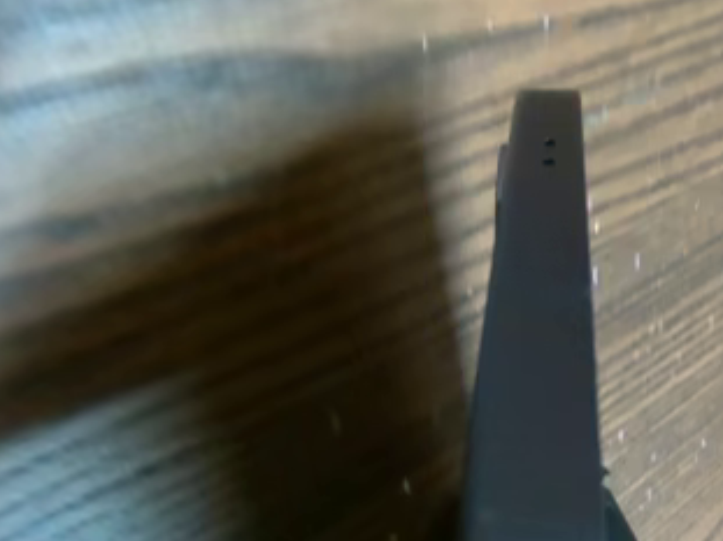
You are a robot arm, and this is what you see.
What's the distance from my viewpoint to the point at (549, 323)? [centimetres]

8.1 cm

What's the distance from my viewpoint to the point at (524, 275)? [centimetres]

8.6 cm

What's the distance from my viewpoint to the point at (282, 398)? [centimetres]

11.5 cm

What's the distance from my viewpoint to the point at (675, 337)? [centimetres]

16.7 cm

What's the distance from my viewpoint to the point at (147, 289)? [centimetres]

10.0 cm

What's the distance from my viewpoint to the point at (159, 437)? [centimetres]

10.7 cm

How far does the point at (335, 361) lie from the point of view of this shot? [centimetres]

11.8 cm

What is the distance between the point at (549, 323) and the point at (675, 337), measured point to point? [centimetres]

10.1 cm

